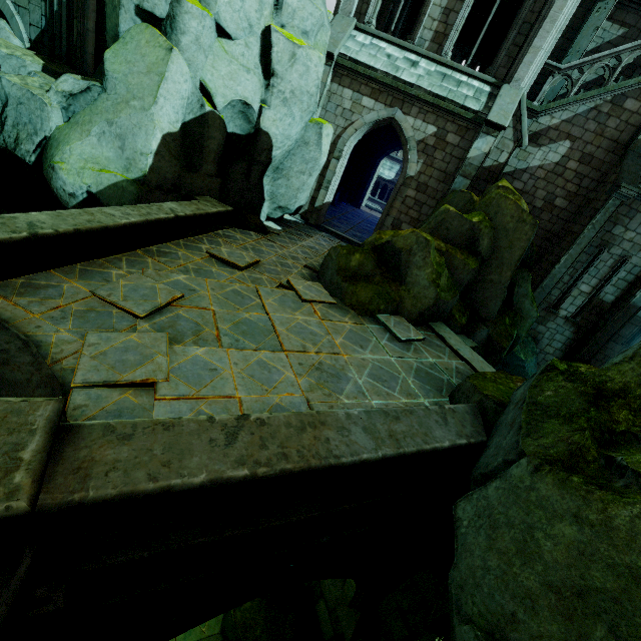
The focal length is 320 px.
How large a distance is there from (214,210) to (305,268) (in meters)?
3.10

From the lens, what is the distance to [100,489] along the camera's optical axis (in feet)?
7.87

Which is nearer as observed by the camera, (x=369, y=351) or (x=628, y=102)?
(x=369, y=351)

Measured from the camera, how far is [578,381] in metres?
3.85

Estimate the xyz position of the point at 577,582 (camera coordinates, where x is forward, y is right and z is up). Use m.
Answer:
(2.38, 1.90, -1.94)

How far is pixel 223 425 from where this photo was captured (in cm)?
327

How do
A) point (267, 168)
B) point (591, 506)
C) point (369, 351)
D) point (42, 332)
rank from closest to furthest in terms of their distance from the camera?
point (591, 506) → point (42, 332) → point (369, 351) → point (267, 168)

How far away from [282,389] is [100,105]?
343 inches

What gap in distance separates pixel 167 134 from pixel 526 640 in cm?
1092

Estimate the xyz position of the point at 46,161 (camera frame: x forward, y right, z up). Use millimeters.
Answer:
(8422, -7198, 4171)

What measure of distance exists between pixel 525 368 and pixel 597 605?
42.2 ft

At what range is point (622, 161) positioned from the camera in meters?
11.8

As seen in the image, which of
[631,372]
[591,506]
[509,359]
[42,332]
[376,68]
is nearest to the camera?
[591,506]

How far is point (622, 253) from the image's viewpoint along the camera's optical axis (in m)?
12.6

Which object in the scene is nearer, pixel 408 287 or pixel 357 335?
pixel 357 335

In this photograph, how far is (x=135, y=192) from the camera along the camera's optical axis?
8.15 meters

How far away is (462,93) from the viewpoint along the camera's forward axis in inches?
466

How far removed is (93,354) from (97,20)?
13.2 m

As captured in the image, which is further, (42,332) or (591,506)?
(42,332)

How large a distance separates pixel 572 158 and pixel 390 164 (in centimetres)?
2563

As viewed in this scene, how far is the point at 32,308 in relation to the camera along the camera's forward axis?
4.54m

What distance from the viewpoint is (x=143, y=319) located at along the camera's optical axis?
5.21 m

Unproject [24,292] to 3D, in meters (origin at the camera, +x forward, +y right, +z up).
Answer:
(4.73, -4.37, 0.41)
